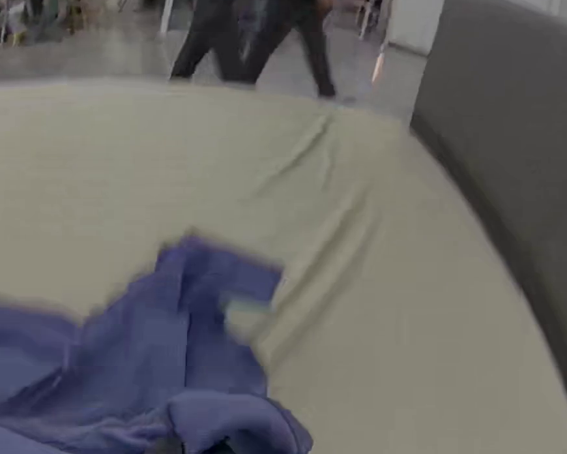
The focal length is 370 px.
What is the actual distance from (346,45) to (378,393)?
597.2 centimetres

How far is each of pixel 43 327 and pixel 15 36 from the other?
195.02 inches

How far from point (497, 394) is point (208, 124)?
2.715 ft

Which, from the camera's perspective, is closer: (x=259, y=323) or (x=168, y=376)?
(x=168, y=376)

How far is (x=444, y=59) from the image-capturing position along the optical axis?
39.85 inches

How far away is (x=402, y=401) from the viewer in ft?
1.368

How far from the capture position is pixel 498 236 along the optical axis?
0.755m

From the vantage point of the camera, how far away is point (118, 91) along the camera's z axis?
1019 millimetres

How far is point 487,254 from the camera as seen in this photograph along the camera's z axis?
2.367 feet

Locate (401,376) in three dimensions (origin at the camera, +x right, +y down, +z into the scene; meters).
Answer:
(0.160, 0.184, 0.445)

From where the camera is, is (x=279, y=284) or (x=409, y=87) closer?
(x=279, y=284)

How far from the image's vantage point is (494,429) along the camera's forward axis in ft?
1.343

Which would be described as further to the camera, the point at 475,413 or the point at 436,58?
the point at 436,58

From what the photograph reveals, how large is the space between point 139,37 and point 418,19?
521.2cm

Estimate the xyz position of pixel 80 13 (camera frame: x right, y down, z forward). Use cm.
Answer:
(-253.9, -309.3, 409.3)

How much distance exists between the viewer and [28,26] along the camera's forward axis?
3.393 metres

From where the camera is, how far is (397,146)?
3.439 ft

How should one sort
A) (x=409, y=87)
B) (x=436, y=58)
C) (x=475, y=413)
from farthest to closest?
(x=409, y=87), (x=436, y=58), (x=475, y=413)

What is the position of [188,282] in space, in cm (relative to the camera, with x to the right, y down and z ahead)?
(-12.2, 7.1, 46.6)

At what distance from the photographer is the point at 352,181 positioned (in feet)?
2.657

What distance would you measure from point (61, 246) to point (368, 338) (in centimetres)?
46.6

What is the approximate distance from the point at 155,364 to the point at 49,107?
2.928 feet

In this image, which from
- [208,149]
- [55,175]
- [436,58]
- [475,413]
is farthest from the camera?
[436,58]
